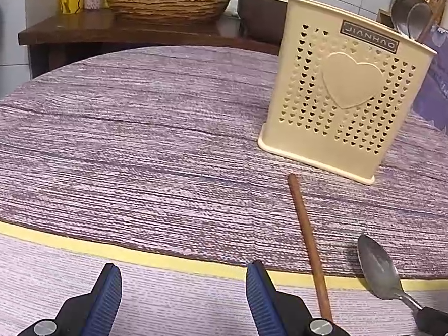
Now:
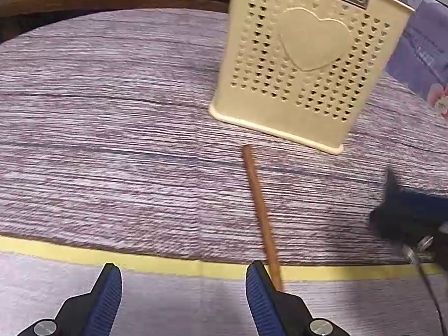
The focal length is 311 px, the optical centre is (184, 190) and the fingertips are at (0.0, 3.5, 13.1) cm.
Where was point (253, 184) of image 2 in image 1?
[299, 207]
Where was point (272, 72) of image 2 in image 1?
[315, 109]
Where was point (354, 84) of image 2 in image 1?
[385, 120]
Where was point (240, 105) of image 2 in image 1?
[287, 138]
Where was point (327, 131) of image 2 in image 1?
[362, 163]
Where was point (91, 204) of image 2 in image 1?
[158, 216]
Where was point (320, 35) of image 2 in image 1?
[357, 77]
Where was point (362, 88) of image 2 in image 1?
[392, 124]
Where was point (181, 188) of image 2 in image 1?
[238, 207]
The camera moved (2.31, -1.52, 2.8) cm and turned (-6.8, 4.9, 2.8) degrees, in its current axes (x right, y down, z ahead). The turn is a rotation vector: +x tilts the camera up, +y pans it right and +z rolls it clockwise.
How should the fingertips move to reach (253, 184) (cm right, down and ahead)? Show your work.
In image 1: (299, 207)
Lens distortion: small
Corrected for the turn = (299, 207) rotated by (6.8, -4.9, -2.8) degrees = (270, 165)
Disparity in y = 165 - 184 = -19 px
Pixels from centre = 165 - 190 = -25 px
Depth = (focal length · move down - pixels from centre · move ahead) / disparity = (311 · (-1.52) - (-25) · 2.8) / (-19) = (-472.72 - (-70)) / (-19) = -402.72 / (-19) = 21.2 cm
Right of the camera = (x - centre x) · depth / focal length = (253 - 184) · 21.2 / 311 = 4.7 cm
Down from the camera = (y - centre y) · depth / focal length = (184 - 190) · 21.2 / 311 = -0.4 cm
From the fingertips = (right, down, depth) - fingertips = (4.7, -0.4, 21.2) - (0.0, 3.5, 13.1) = (4.7, -3.9, 8.1) cm
Between the fingers? no
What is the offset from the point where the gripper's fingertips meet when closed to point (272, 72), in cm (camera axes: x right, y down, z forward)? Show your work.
In image 1: (315, 109)
Lens distortion: too large to triangulate
Estimated depth ≈ 23.2 cm
Right of the camera ≈ 7.1 cm
Down from the camera ≈ -9.6 cm
From the fingertips = (right, down, depth) - fingertips = (7.1, -9.6, 23.2) - (0.0, 3.5, 13.1) = (7.1, -13.1, 10.1) cm
Between the fingers? no
